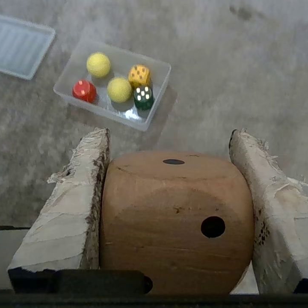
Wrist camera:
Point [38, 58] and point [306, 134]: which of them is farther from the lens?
point [38, 58]
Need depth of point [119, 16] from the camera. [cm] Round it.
85 centimetres
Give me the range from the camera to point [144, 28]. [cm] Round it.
83 centimetres
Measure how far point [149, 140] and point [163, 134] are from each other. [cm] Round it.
4 centimetres
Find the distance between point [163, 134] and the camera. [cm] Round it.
73 centimetres
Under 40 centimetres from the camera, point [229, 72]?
no
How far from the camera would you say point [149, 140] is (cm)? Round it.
73 centimetres
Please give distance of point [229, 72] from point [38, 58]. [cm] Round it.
57 centimetres
